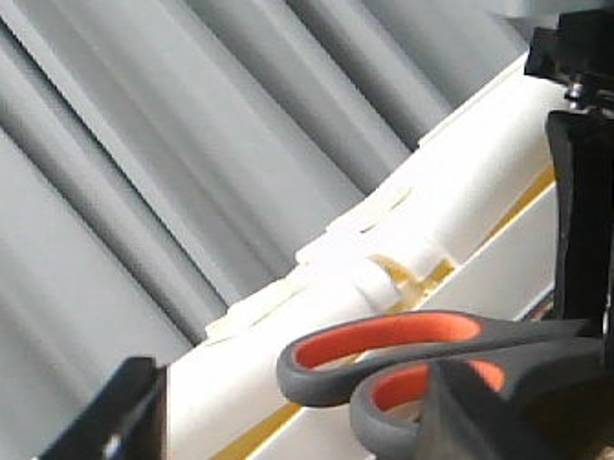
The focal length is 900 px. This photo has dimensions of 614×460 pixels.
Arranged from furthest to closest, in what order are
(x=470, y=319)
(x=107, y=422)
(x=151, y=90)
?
(x=151, y=90), (x=470, y=319), (x=107, y=422)

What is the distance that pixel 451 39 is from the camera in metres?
0.993

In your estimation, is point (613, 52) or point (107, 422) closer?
point (107, 422)

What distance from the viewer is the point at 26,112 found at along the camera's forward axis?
2.742ft

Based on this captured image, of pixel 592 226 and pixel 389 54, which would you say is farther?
pixel 389 54

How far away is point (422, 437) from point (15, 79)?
0.792m

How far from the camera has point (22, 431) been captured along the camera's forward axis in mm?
788

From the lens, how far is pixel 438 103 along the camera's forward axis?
95.6cm

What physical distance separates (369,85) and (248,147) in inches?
6.35

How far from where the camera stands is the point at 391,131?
94.5 cm

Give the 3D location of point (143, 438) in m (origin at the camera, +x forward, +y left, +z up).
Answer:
(0.096, 0.017, -0.022)

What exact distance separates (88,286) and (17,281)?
6.6cm

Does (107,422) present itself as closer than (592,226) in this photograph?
Yes

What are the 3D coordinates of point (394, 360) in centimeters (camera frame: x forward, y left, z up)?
(25.8, -2.5, -3.6)

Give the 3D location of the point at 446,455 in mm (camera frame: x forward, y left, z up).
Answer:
(99, -15, -24)

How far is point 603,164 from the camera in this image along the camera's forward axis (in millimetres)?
270

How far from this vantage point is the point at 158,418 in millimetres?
103

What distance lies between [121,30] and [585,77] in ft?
2.268

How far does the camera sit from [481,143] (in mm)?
344

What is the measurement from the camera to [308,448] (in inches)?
11.84

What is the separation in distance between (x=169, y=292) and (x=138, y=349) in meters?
0.058

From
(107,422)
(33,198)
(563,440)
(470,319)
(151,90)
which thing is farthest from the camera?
(151,90)

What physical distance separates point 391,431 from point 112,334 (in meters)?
0.636
